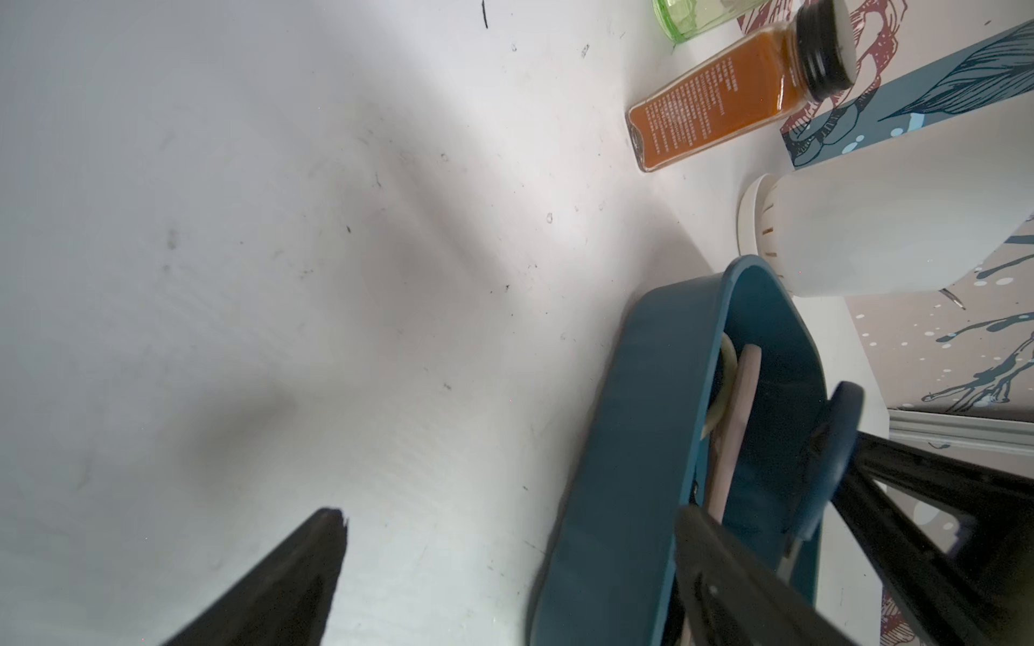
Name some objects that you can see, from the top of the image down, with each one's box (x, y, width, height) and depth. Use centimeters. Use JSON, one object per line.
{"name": "orange spice bottle", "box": [626, 0, 230, 172], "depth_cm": 18.3}
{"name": "blue plastic container", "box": [530, 256, 297, 390], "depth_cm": 14.4}

